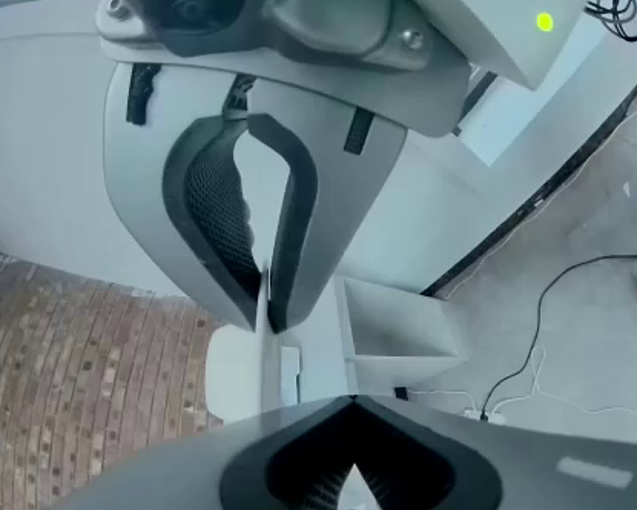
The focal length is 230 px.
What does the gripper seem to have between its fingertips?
a thin white object
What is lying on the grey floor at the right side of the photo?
black and white cables
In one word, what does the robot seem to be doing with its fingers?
gripping
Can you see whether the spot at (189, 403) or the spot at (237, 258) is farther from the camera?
spot at (189, 403)
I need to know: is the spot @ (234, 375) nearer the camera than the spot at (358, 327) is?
yes
